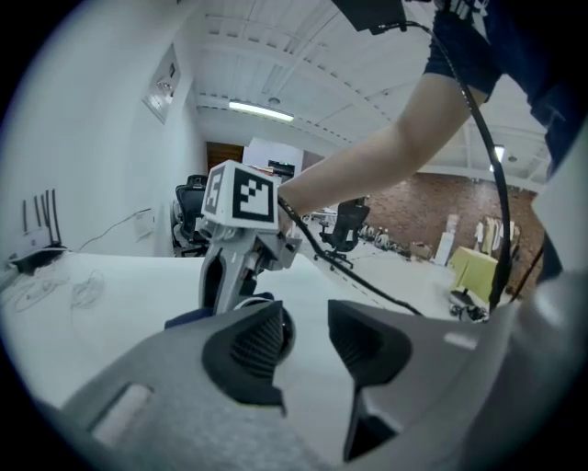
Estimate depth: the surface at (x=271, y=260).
Approx. 19.5 cm.

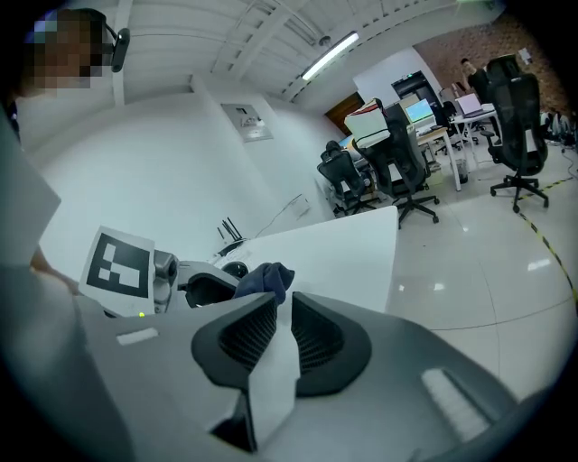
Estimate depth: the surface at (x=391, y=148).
Approx. 91.6 cm.

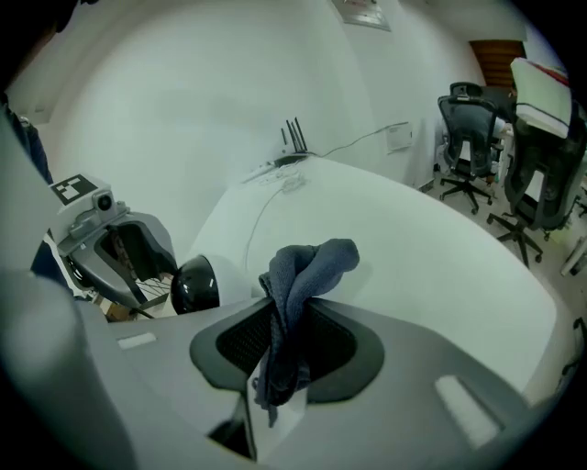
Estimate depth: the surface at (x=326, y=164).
Approx. 51.0 cm.

